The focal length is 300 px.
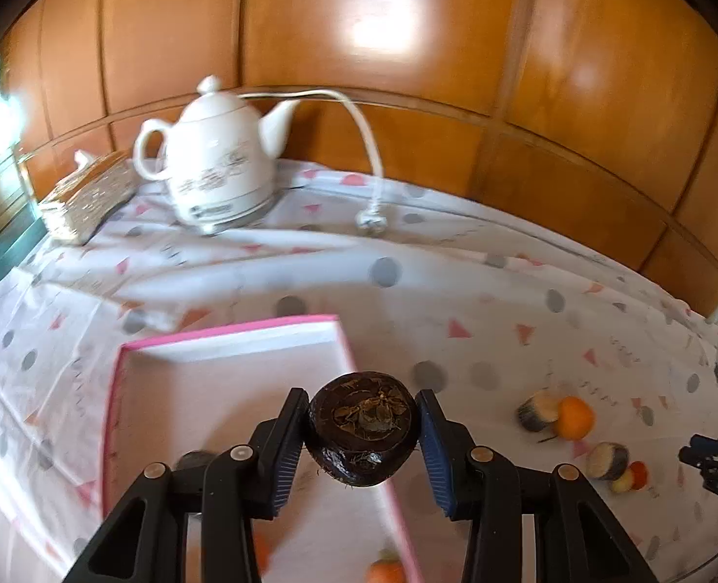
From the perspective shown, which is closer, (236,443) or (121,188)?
(236,443)

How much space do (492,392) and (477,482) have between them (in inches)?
7.32

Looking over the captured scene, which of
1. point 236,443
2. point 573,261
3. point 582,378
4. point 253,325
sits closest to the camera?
point 236,443

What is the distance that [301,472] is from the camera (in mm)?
165

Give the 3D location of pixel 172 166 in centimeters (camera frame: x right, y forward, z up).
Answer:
(-22.5, 29.1, 15.8)

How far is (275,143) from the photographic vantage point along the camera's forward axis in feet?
1.095

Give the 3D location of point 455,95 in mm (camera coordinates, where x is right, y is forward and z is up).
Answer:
(126, 324, 265)

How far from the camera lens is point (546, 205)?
0.386 m

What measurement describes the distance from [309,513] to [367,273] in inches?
8.59

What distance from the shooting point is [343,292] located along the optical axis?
28.4cm

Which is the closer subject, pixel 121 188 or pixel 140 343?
pixel 140 343

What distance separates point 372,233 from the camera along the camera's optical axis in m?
0.358

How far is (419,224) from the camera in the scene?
39.2 centimetres

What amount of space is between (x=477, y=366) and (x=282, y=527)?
0.659 ft

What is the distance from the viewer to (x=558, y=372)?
25.0 centimetres

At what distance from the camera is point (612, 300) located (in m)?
0.314

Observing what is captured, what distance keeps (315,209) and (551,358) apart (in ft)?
1.123

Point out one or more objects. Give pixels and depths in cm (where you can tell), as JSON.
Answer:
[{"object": "dark round brown fruit", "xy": [364, 429], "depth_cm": 9.4}, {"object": "white kettle", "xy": [216, 168], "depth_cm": 29.4}, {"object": "woven box", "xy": [90, 197]}]
